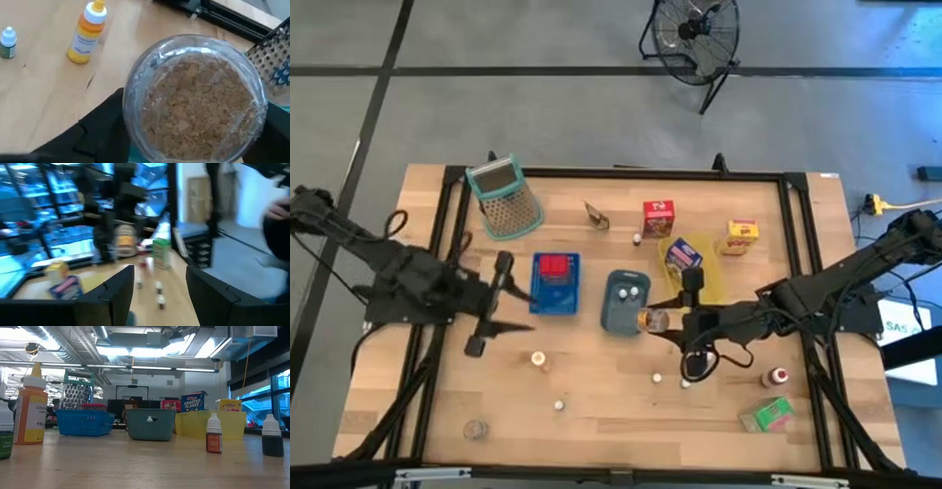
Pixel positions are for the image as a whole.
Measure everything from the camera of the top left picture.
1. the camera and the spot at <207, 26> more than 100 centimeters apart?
no
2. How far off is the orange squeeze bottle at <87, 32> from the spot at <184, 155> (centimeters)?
approximately 31.2 centimeters
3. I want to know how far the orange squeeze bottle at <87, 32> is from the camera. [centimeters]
approximately 36.1 centimeters
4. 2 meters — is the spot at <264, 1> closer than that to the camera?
no
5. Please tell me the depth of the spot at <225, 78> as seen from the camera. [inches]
approximately 2.6 inches
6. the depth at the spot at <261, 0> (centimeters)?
approximately 293.4 centimeters
